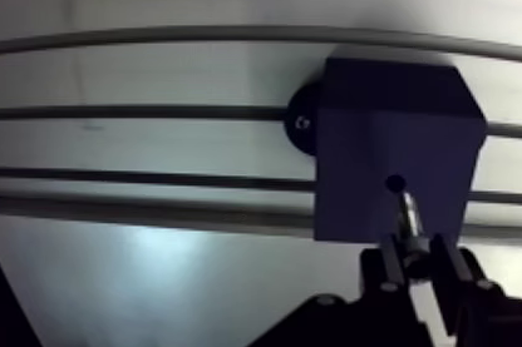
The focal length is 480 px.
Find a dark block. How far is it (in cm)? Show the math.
Pixel: (402, 120)
Edges: (317, 148), (476, 158)
Size in the image = √((476 - 317)² + (158 - 148)²) = 159 px
True size ≈ 7.3 cm
Distance = focal length × true size / size in the image = 480 × 7.3 / 159 = 22.0 cm
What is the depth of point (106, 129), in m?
0.29
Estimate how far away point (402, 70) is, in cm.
24.5
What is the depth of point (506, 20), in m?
0.24
